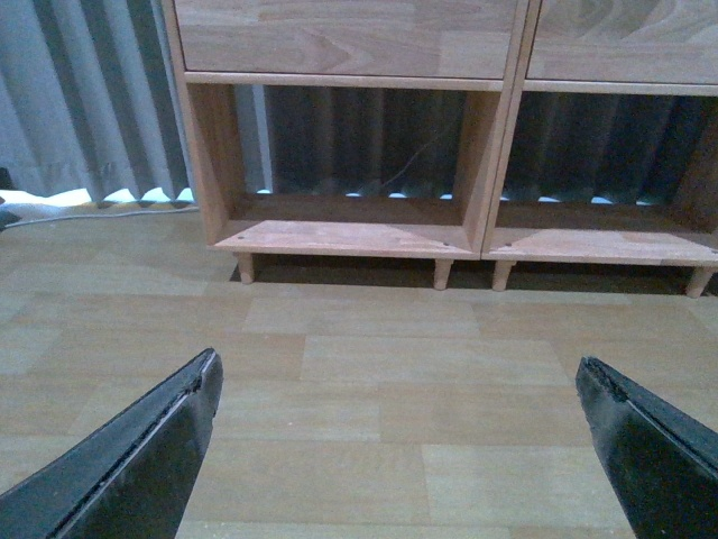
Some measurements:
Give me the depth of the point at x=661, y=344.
91.3 centimeters
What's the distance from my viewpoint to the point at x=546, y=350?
88.3 centimeters
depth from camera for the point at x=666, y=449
7.6 centimeters
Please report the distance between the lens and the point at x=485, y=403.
76.6 centimeters
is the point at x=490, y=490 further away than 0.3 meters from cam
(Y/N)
Y
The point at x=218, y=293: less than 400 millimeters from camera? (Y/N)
N
